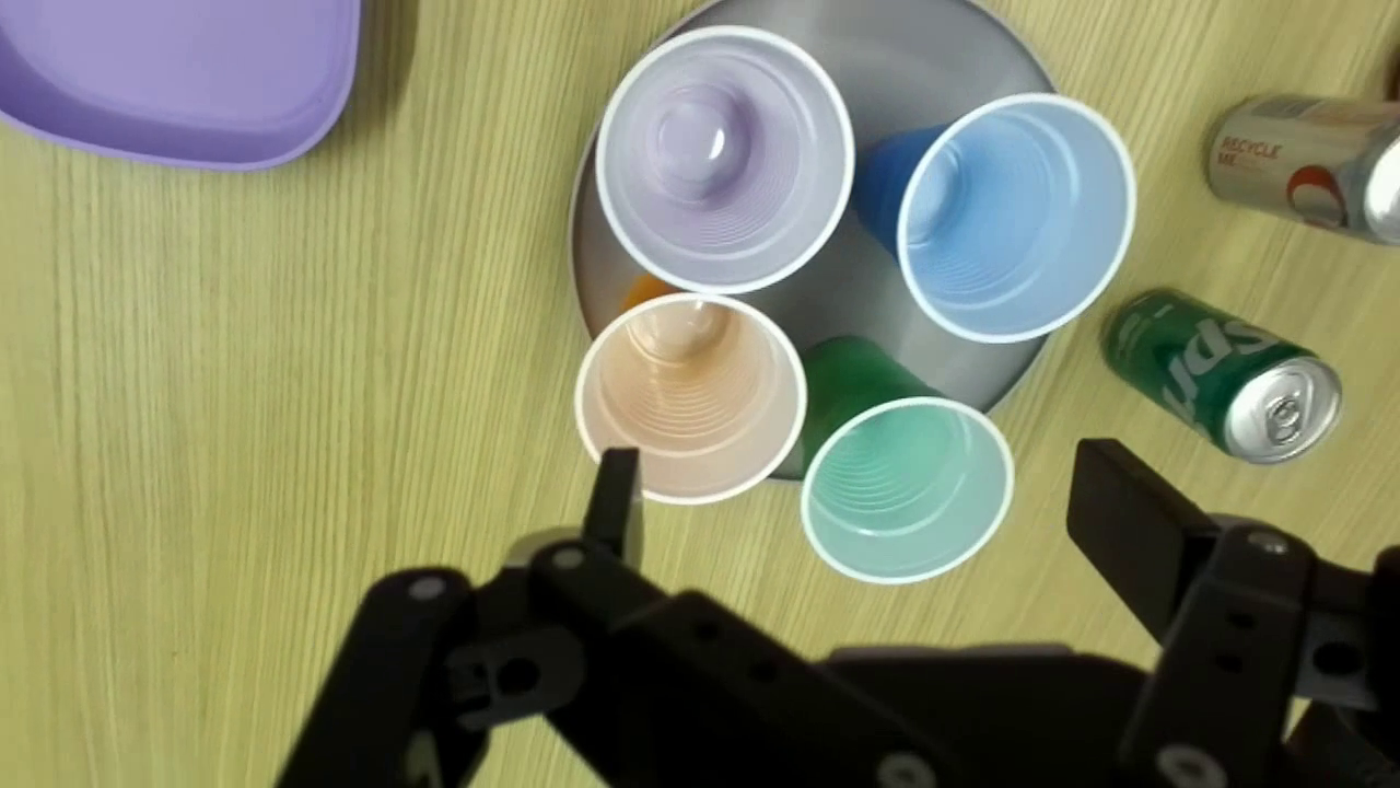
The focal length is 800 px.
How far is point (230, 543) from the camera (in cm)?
47.1
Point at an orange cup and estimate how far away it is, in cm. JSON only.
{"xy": [689, 401], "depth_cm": 39.6}
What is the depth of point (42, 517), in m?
0.458
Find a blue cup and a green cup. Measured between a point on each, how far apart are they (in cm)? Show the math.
Blue cup: at (1018, 219), depth ≈ 36.7 cm
Green cup: at (907, 493), depth ≈ 39.4 cm
Difference in the image plane ≈ 13.6 cm
Depth difference = 39.4 - 36.7 = 2.7 cm
Total distance = √(difference in the image plane² + depth difference²) = √(13.6² + 2.7²) = 13.9 cm
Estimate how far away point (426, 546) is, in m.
0.478
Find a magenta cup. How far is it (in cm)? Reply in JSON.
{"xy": [724, 160], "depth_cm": 39.7}
